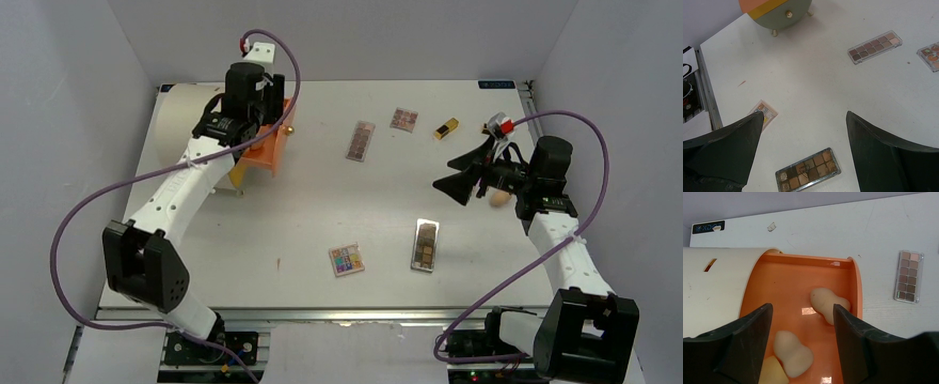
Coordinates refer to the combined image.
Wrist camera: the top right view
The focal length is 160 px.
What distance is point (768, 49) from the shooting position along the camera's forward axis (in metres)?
0.553

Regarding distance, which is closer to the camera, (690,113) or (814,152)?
(814,152)

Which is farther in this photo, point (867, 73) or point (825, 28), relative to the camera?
point (825, 28)

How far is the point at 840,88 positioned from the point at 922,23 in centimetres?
27.9

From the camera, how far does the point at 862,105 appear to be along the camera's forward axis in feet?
1.155

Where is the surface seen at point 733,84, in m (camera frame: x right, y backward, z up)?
(-0.259, -0.520, 0.045)

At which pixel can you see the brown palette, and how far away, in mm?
(807, 170), 316 mm

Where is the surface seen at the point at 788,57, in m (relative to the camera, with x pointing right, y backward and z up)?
(-0.073, -0.502, 0.131)

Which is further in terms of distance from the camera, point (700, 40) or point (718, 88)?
point (700, 40)

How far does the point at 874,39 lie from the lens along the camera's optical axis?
1.401ft

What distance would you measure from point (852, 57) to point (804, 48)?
160 millimetres

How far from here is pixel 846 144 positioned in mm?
322

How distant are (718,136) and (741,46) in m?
0.617

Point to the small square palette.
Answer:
[765,114]

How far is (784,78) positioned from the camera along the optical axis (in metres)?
0.463

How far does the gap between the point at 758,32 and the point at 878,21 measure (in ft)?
1.466

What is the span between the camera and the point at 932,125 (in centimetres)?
29.1

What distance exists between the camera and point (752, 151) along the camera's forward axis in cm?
12.5

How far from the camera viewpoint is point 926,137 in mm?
284
